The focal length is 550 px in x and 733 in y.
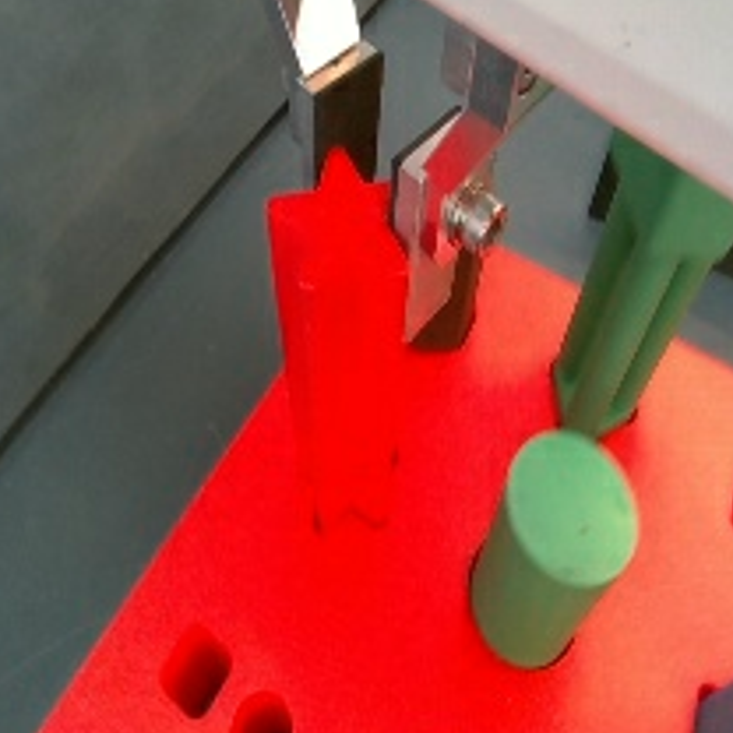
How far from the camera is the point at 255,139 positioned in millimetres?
374

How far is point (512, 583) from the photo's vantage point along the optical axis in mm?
145

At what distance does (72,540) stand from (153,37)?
0.221 meters

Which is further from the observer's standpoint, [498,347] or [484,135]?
[498,347]

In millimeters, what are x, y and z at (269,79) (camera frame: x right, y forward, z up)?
(-66, 376, 147)

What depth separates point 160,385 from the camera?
27.5cm

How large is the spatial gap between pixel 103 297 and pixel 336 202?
0.687 feet

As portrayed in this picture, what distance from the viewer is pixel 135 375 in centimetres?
27.8

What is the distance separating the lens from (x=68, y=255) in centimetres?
27.9

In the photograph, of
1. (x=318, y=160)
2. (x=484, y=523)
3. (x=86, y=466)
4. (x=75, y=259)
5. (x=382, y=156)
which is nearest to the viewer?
(x=318, y=160)

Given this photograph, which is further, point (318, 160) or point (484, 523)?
point (484, 523)

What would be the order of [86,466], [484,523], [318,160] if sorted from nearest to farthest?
[318,160]
[484,523]
[86,466]

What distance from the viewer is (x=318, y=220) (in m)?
0.126

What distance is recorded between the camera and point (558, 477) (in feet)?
0.471

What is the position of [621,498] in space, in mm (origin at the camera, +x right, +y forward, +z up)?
(64, 141, -25)

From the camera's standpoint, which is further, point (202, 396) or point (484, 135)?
point (202, 396)

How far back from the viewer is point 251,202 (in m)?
0.344

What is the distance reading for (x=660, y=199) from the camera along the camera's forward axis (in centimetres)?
14.0

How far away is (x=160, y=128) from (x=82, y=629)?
21.2 cm

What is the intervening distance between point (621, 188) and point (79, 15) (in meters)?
0.282

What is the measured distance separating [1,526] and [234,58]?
0.251m

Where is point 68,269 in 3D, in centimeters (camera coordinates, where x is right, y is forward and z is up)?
(-15.5, 27.8, 3.8)

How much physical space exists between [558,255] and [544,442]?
0.666 feet
